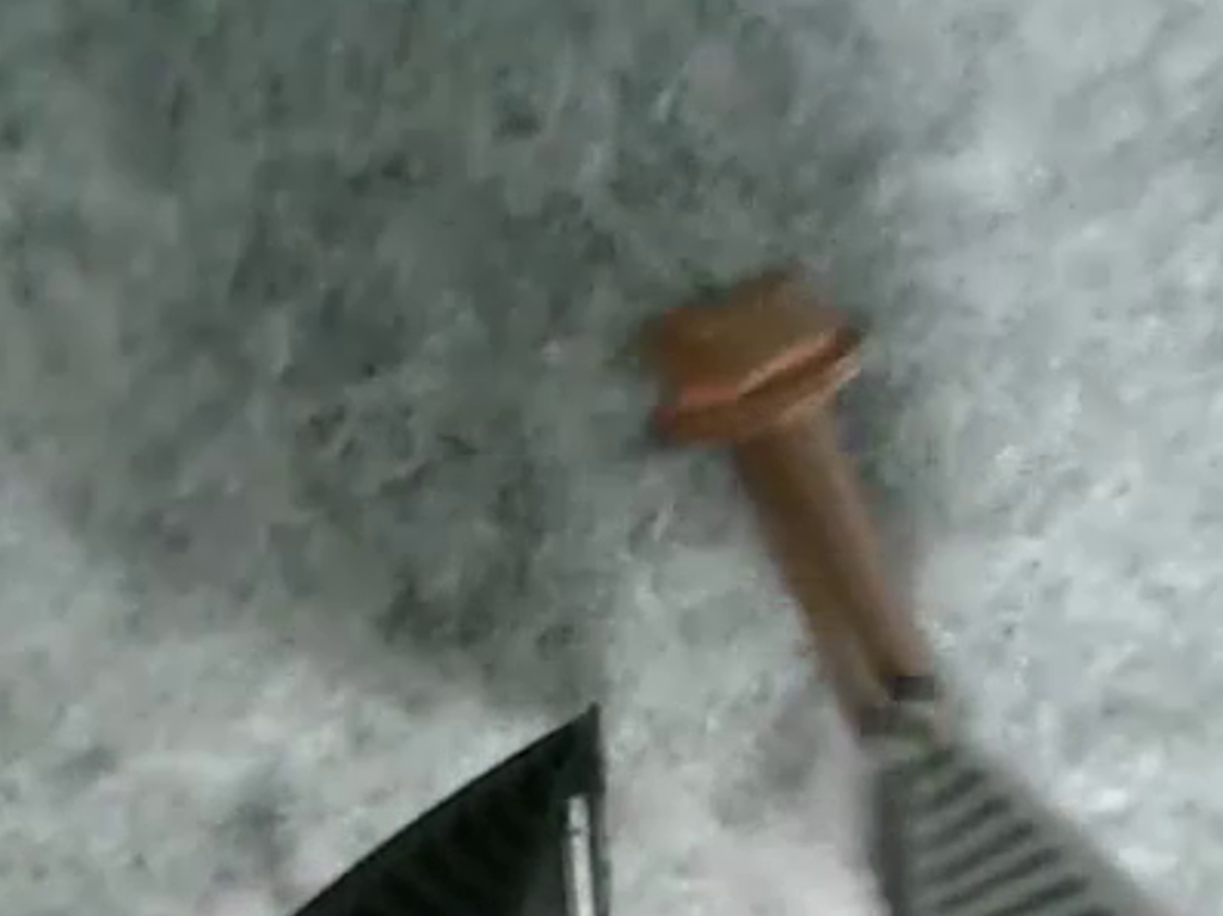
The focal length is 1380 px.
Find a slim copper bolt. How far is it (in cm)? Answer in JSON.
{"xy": [754, 361], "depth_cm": 12.7}
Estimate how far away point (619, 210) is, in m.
0.130
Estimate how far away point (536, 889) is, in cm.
11.1
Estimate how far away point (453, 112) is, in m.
0.126
